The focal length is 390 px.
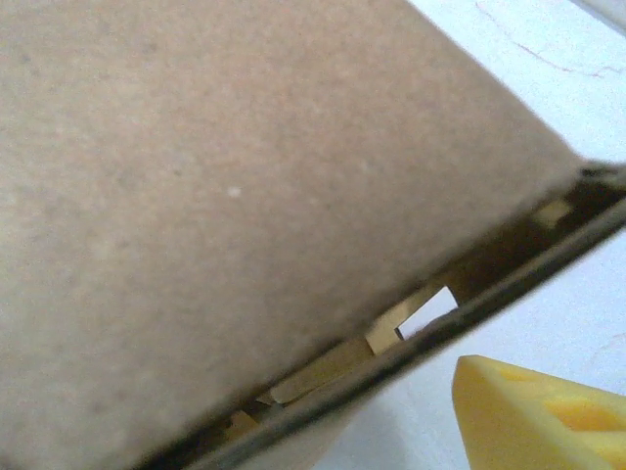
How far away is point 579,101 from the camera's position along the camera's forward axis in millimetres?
244

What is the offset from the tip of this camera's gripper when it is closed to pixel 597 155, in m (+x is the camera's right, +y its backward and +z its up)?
(0.169, -0.132, 0.081)

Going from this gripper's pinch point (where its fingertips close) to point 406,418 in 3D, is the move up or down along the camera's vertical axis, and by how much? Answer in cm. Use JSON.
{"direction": "down", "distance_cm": 4.6}

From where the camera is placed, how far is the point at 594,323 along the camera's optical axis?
0.18 metres

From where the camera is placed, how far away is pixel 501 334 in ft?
0.59

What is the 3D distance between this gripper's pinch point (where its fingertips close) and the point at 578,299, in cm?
16.2

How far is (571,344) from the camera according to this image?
0.18 metres

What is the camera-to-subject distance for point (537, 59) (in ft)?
0.85

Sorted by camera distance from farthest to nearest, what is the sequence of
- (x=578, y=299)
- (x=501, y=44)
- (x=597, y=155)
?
(x=501, y=44) → (x=597, y=155) → (x=578, y=299)

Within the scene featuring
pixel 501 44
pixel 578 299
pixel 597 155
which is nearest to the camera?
pixel 578 299

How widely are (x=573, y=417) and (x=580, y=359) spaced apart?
130mm

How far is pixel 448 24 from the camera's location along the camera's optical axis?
0.28 metres

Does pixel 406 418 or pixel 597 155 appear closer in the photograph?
pixel 406 418

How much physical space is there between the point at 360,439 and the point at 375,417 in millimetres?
11

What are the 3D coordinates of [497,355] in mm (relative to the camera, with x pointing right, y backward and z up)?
(86, -177, -56)

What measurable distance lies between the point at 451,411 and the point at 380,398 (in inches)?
1.22

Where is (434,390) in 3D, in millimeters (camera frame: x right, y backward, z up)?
(55, -170, -69)

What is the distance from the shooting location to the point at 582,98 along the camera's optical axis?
245mm

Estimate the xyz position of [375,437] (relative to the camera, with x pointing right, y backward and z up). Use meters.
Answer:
(0.027, -0.162, -0.086)

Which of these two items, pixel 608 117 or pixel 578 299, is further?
pixel 608 117

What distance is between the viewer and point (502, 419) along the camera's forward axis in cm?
7.1

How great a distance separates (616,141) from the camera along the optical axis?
0.23m

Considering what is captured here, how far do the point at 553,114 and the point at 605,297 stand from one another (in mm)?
119

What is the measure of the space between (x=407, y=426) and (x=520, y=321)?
7.5 centimetres

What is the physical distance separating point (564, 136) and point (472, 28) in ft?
0.34
